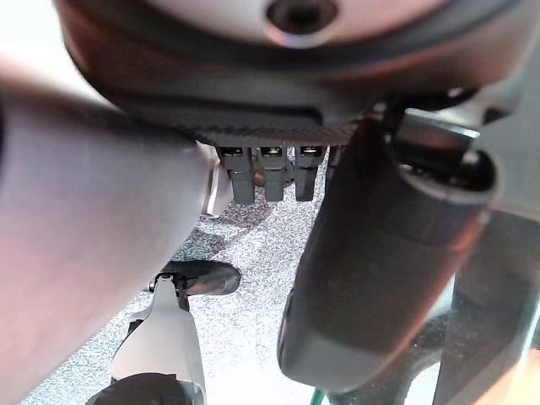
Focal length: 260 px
<question>Need depth of point [141, 332] from the camera.</question>
<answer>About 33.8 centimeters from the camera.</answer>
<question>I need the actual distance from point [371, 295] to point [141, 332], not the on-screen one.</question>
<answer>About 37.3 centimeters apart.</answer>
<question>Estimate the camera's range to point [20, 52].</question>
<answer>Roughly 7.9 centimeters.</answer>
